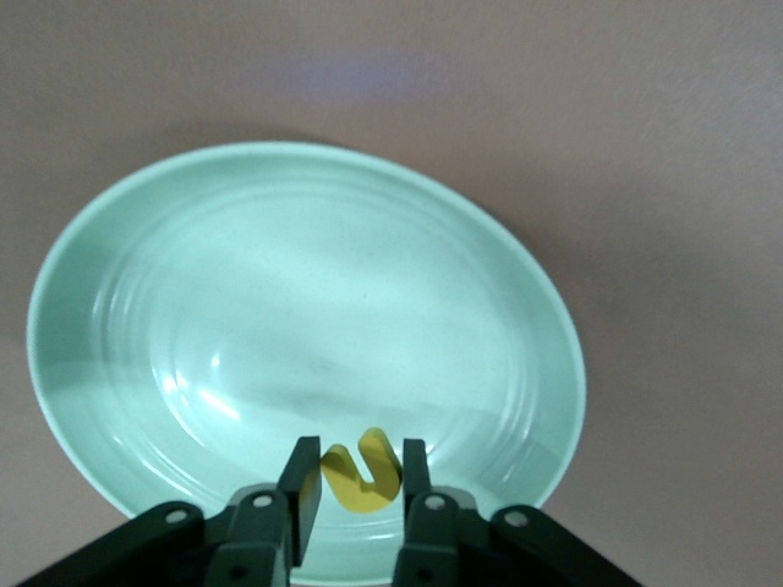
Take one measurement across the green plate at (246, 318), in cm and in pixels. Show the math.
Real size ≈ 18.0 cm
Edges: (28, 328), (573, 328)
Size in the image = 573 - 28 = 545 px
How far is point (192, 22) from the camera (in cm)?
14.0
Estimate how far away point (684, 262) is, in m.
0.165
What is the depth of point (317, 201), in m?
0.153
